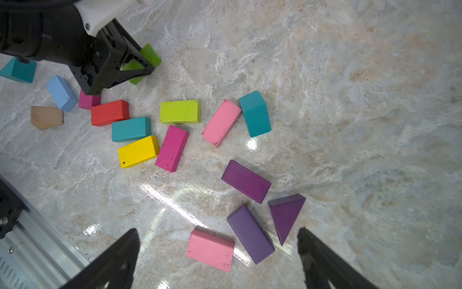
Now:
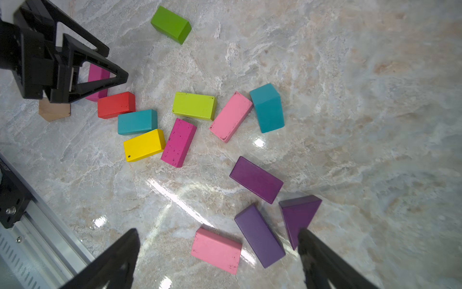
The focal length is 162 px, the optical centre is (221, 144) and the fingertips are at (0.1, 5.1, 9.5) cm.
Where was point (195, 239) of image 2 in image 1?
[190, 240]
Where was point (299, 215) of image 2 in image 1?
[286, 213]
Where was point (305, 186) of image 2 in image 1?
[291, 186]
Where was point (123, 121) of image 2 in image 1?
[117, 129]
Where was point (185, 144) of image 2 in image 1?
[179, 149]
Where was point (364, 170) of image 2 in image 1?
[344, 169]
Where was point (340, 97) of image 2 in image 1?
[321, 103]
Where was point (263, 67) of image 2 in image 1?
[251, 75]
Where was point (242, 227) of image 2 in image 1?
[234, 227]
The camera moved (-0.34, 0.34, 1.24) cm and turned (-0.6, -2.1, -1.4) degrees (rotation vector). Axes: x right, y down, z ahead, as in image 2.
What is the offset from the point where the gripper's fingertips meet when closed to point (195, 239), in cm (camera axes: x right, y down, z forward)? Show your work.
Match in image 1: (190, 240)
Lens distortion: small
With the camera's turn undone = (190, 240) rotated by (0.6, 2.1, 1.4) degrees = (194, 236)
Parallax in y = 236 - 239 = -3 px, too small to triangulate
Estimated depth: about 20.7 cm
Right of the camera: about -3.3 cm
Down from the camera: about 11.3 cm
From the fingertips = (right, down, depth) - fingertips = (-3.3, 11.3, 20.7) - (0.1, 5.1, 9.5) = (-3.4, 6.2, 11.2) cm
Would the fingertips close on that exact spot? no
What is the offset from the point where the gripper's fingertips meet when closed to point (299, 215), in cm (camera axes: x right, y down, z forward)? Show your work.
Match in image 1: (286, 213)
Lens distortion: small
With the camera's turn undone = (286, 213) rotated by (0.6, 2.1, 1.4) degrees = (291, 214)
Parallax in x = 291 - 299 = -8 px, too small to triangulate
Estimated depth: about 17.1 cm
Right of the camera: about 8.3 cm
Down from the camera: about 7.0 cm
From the fingertips = (right, down, depth) - fingertips = (8.3, 7.0, 17.1) - (0.1, 5.1, 9.5) = (8.2, 1.9, 7.6) cm
Would the fingertips close on that exact spot? no
